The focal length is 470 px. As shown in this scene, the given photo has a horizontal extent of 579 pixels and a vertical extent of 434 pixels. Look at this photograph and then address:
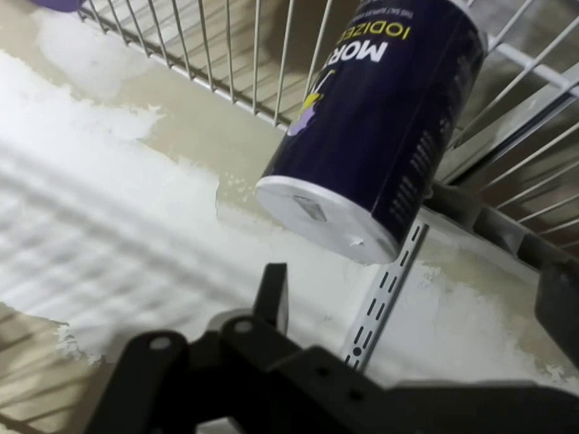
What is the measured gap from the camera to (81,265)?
0.47 m

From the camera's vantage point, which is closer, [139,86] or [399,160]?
[399,160]

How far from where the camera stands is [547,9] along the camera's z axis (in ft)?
0.76

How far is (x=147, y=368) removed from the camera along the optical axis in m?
0.10

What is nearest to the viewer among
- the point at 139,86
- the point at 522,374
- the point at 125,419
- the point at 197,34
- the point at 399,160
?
the point at 125,419

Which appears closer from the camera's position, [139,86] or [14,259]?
[14,259]

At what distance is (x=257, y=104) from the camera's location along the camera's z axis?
1.607ft

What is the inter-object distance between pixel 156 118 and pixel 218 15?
7.03 inches

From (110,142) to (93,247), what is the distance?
116mm

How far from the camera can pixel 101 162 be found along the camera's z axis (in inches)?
20.01

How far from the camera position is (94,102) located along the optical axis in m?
0.53

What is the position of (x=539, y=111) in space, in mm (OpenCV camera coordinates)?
(164, -70, 295)

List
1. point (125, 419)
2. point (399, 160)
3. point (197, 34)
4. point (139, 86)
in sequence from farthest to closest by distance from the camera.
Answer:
point (139, 86), point (197, 34), point (399, 160), point (125, 419)

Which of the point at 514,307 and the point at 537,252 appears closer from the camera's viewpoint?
the point at 537,252

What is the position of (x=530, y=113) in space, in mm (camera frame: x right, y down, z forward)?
(161, -69, 300)

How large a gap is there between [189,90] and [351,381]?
495 millimetres

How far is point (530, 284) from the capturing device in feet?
1.58

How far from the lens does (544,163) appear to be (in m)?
0.34

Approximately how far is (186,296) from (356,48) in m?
0.31

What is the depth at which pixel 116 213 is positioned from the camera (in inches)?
19.34

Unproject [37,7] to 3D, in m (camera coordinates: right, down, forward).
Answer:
(-0.276, -0.231, 0.542)

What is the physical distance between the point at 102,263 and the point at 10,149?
0.16 metres

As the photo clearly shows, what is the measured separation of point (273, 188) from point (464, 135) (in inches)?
7.71
